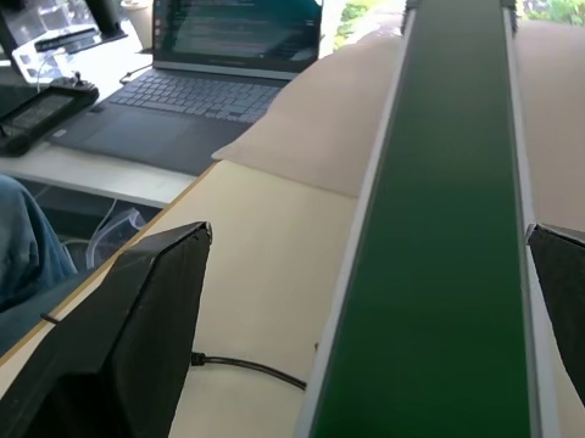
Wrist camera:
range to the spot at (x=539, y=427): 6 inches
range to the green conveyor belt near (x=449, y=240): 9 inches
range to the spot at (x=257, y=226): 14 inches
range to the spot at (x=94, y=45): 46 inches
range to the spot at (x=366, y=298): 8 inches
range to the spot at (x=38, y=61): 49 inches
